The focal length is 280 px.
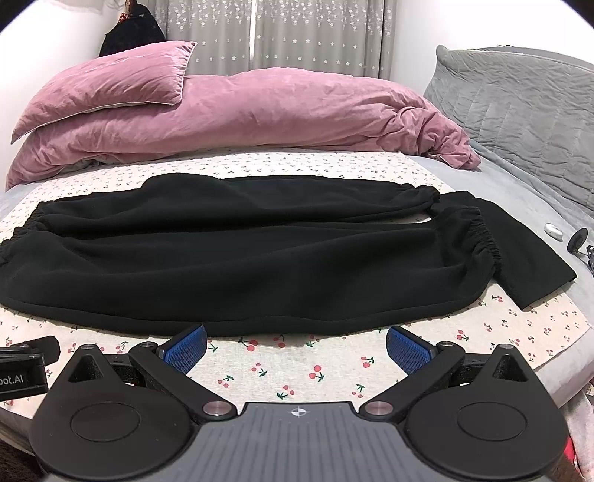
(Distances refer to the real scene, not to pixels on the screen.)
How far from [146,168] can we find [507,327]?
29.36 inches

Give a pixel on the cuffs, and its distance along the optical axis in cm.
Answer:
(479, 237), 31.3 cm

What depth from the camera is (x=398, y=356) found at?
11.2 centimetres

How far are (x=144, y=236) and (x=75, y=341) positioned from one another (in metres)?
0.17

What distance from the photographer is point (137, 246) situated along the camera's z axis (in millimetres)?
308

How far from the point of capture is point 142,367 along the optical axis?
0.233 ft

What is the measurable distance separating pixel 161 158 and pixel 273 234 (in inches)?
19.67

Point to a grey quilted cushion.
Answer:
(520,111)

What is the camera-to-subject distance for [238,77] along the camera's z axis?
690 mm

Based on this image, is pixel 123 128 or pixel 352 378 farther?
pixel 123 128

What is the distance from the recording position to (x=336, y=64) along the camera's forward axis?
188.8 centimetres

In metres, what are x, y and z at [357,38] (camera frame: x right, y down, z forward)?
(0.471, -1.880, 1.739)

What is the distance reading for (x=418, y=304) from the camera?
257 millimetres

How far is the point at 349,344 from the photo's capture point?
22.1 cm

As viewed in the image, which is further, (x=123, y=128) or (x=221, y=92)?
(x=221, y=92)

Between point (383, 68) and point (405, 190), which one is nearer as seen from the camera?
point (405, 190)

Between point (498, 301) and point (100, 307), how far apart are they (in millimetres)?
441

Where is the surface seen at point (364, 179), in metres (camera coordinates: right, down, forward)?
(0.135, -0.176, 0.565)

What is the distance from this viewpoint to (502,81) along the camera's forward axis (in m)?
0.79
